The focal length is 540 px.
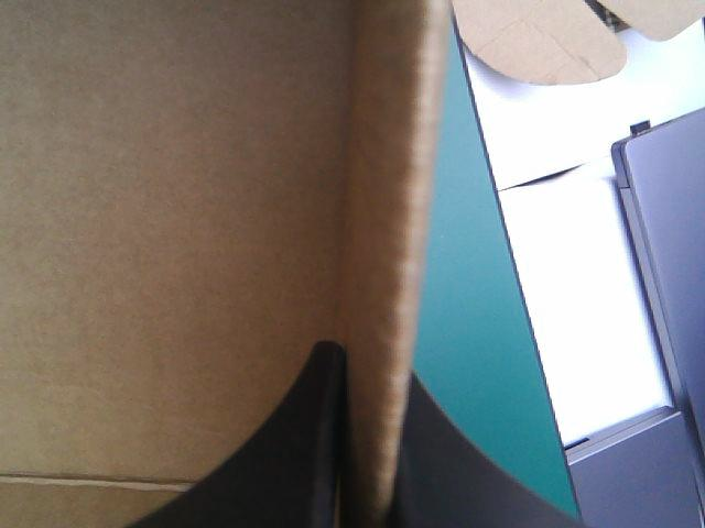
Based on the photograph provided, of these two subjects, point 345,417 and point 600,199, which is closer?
point 345,417

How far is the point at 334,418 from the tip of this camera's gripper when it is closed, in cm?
3.5

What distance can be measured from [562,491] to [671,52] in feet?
0.971

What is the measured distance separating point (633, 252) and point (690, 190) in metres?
0.055

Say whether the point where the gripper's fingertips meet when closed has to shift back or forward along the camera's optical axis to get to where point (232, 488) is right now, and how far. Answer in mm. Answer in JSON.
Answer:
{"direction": "back", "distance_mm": 56}

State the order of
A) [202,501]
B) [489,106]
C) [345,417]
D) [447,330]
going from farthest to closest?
[489,106] > [447,330] > [345,417] > [202,501]

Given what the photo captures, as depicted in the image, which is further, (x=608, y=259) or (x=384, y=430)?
(x=608, y=259)

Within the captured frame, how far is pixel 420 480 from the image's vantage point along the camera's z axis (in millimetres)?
70

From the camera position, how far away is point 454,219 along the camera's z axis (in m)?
0.266

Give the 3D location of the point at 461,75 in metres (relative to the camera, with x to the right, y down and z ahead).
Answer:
(0.053, -0.080, 0.266)

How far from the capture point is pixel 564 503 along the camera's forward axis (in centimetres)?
29.6

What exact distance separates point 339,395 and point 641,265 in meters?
0.352

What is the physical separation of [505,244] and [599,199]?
142mm

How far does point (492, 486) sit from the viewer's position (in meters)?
0.069

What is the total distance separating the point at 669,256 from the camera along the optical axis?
1.237 feet

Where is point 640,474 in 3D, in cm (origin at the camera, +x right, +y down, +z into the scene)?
(20.0, 16.3, 37.9)

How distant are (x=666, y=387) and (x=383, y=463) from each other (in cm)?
39.6

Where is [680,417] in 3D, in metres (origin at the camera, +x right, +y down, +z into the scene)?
(0.234, 0.128, 0.391)

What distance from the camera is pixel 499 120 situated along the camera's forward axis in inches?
13.78

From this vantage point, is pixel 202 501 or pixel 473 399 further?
pixel 473 399

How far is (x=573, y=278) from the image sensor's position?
379mm

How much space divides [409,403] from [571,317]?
32.0cm

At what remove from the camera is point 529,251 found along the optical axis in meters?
0.363

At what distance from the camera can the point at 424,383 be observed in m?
0.266

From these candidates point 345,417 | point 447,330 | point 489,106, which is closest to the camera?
point 345,417

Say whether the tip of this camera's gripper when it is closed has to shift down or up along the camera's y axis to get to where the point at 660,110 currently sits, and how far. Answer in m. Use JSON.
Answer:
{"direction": "up", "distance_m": 0.121}

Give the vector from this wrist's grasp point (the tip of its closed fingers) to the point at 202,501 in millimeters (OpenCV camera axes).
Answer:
(-19, -2, -59)
